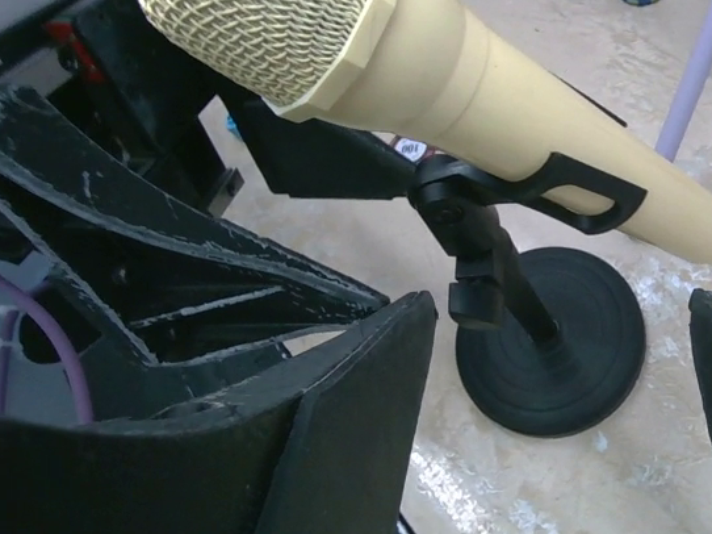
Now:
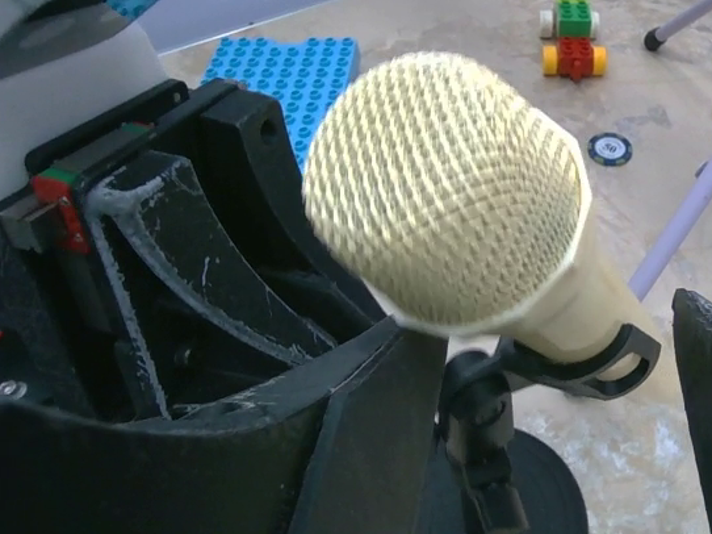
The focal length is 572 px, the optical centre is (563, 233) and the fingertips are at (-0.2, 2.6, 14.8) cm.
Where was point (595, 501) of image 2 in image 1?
[673, 328]
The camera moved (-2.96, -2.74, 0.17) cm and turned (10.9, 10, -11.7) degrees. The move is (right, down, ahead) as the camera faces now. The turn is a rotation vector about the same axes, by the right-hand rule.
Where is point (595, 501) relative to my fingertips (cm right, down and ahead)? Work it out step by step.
In image 1: (673, 328)
Lens distortion: small
With the camera's turn undone = (673, 328) rotated by (-10.9, -10, 11.7) degrees = (542, 453)
Parallax in x = 542 − 595 = -53 px
Pixels from centre = 542 − 563 = -21 px
Depth = (focal length × move right − pixels from centre × move ahead) ÷ parallax = (572 × (-2.96) − (-21) × 0.17) ÷ (-53) = (-1693.12 − (-3.57)) ÷ (-53) = -1689.55 ÷ (-53) = 31.9 cm
Right of the camera = (x − centre x) × depth ÷ focal length = (595 − 563) × 31.9 ÷ 572 = 1.8 cm
Down from the camera = (y − centre y) × depth ÷ focal length = (501 − 233) × 31.9 ÷ 572 = 14.9 cm
Offset = (right, down, depth) − fingertips = (1.8, 14.9, 31.9) − (-0.2, 2.6, 14.8) = (2.0, 12.3, 17.1) cm
Is that point where the fingertips would close? no
